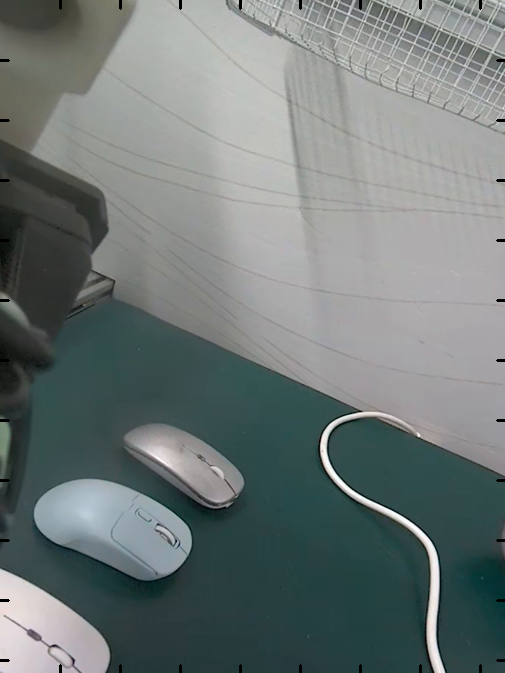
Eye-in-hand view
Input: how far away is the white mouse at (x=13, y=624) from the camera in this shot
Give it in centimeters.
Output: 24.7
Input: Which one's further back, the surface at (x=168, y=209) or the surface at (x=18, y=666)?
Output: surface at (x=168, y=209)
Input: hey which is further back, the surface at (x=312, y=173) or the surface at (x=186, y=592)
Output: surface at (x=312, y=173)
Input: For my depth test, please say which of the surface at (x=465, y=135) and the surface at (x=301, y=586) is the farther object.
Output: surface at (x=465, y=135)
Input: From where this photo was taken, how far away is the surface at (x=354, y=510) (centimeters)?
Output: 48.8
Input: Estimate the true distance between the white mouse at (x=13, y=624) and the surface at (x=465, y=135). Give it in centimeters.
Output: 60.7
